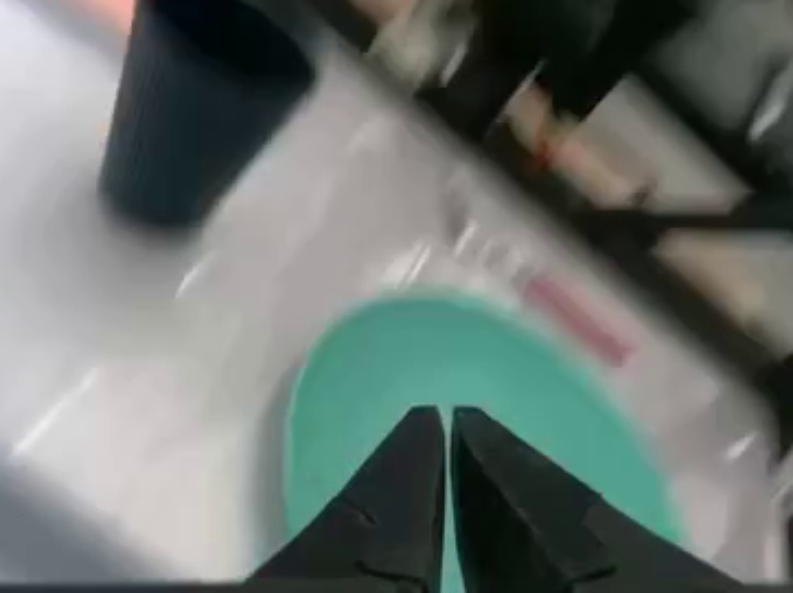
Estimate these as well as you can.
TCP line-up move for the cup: Left by 9 centimetres; up by 4 centimetres.
